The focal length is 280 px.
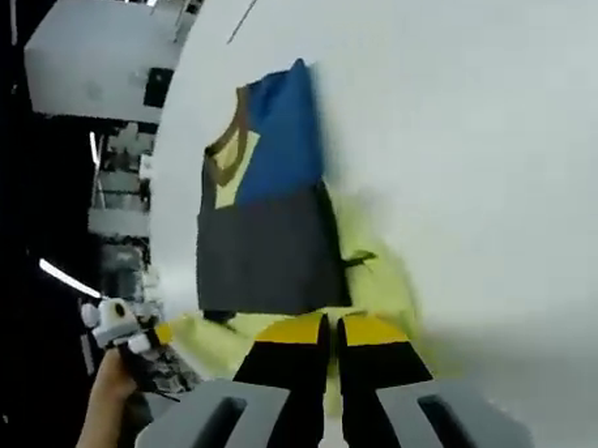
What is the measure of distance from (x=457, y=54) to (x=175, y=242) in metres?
0.719

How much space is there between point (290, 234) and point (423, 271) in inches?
3.55

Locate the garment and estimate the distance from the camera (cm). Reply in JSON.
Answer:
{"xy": [265, 226], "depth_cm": 21.5}

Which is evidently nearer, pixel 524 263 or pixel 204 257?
pixel 524 263

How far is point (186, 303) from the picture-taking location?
61.1cm

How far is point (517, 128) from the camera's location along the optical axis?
0.256ft

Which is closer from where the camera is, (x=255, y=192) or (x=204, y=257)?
(x=255, y=192)

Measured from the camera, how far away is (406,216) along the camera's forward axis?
0.128m

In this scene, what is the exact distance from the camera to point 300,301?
0.176 meters

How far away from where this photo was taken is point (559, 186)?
0.217 feet

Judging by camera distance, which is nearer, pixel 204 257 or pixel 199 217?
pixel 204 257

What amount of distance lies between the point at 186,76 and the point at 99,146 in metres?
5.454

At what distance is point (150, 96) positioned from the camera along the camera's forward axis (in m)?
2.272

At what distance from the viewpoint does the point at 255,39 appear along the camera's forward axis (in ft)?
0.942

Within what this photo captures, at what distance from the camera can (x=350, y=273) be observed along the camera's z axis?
0.152 metres

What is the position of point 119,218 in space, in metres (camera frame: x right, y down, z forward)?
(-4.026, 0.001, 5.246)

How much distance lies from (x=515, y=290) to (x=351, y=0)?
8.22 inches

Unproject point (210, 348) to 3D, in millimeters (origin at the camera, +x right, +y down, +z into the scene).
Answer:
(-104, 145, 287)
